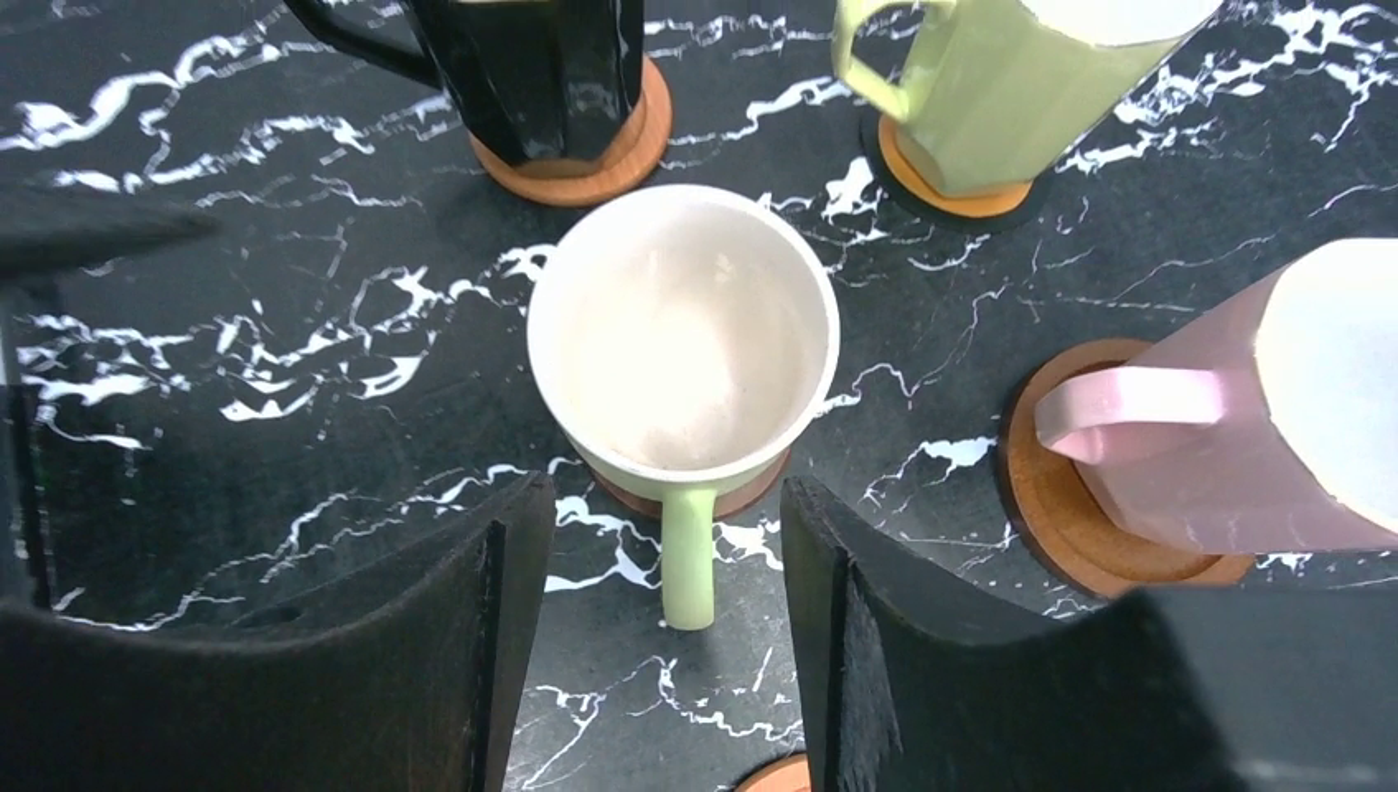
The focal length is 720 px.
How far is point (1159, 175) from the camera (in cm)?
33.3
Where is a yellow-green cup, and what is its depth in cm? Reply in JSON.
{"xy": [681, 304], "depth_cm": 23.7}
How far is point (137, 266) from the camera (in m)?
0.29
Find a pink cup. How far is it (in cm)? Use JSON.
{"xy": [1225, 438], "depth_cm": 19.1}
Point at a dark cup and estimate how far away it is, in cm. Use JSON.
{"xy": [531, 61], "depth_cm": 22.5}
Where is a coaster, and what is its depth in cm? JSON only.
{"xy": [1098, 556], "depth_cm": 27.6}
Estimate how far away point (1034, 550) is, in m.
0.28
